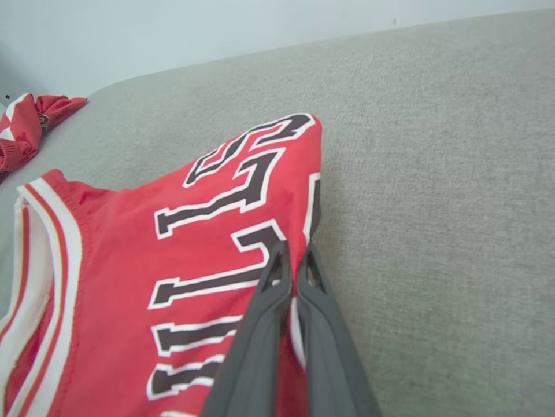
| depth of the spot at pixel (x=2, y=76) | 90.2 centimetres |
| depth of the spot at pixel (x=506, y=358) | 9.4 centimetres |
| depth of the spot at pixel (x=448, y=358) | 10.1 centimetres |
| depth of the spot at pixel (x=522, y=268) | 10.8 centimetres |
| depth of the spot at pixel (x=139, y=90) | 39.6 centimetres |
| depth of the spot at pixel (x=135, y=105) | 35.8 centimetres |
